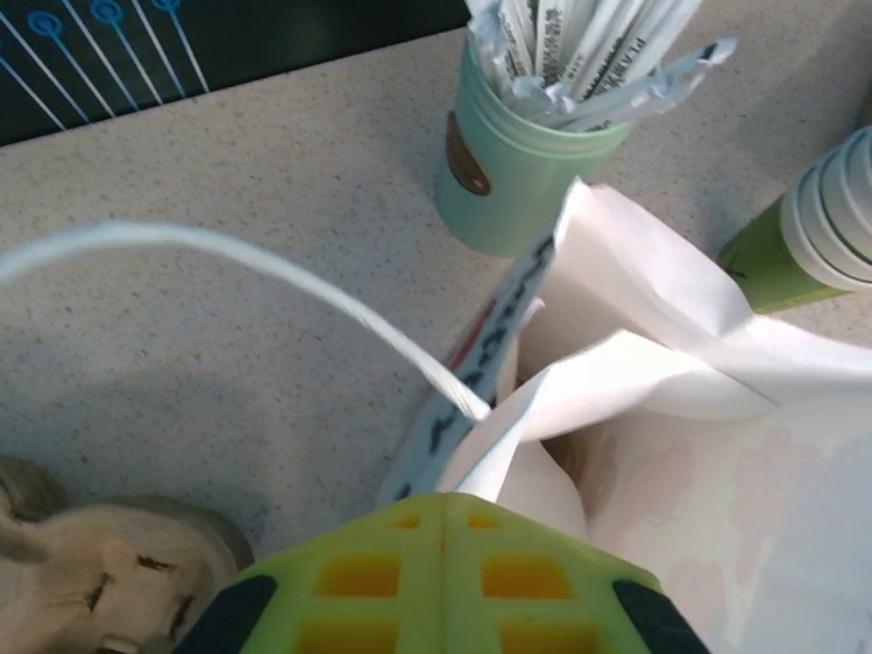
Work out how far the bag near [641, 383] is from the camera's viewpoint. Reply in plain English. 166 mm.
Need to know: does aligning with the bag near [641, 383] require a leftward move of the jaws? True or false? False
